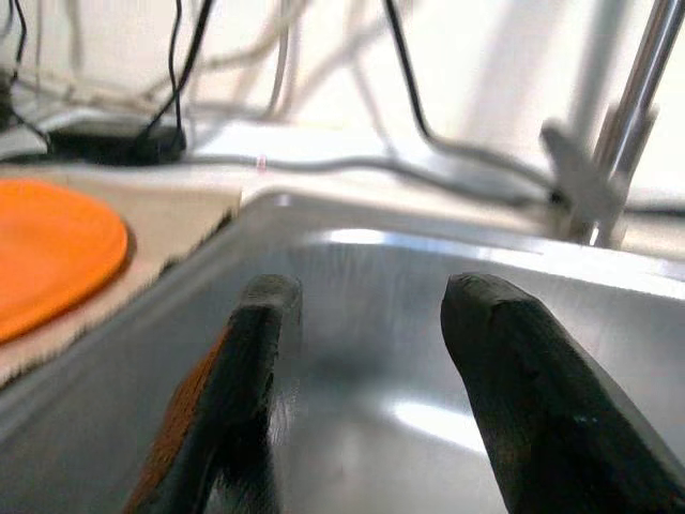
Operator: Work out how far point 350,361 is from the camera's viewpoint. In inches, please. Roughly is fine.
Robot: 14 inches
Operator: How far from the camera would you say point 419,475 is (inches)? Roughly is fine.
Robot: 13 inches
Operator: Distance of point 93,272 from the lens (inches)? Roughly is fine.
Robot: 10 inches
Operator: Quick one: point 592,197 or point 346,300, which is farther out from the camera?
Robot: point 346,300
